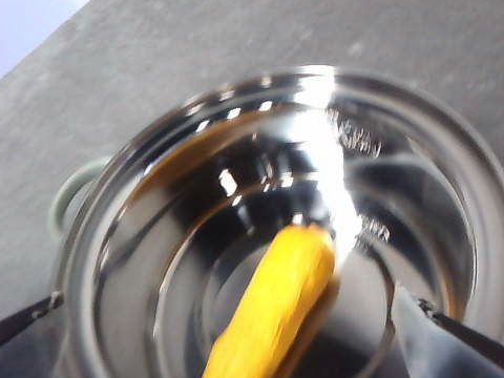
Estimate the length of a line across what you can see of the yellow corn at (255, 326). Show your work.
Actual size ≈ 3.7 cm
Edge pixels: (234, 314), (290, 346)
Apparent size = √((290 − 234)² + (346 − 314)²) = 64 px
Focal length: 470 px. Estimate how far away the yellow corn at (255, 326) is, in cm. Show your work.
Distance from the camera = focal length × actual size / apparent size = 470 × 3.7 / 64 = 27.2 cm
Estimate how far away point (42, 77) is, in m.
0.635
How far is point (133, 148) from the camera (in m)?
0.306
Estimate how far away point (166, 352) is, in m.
0.305
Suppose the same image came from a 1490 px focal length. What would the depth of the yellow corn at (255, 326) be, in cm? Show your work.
Distance from the camera = focal length × actual size / apparent size = 1490 × 3.7 / 64 = 86.1 cm
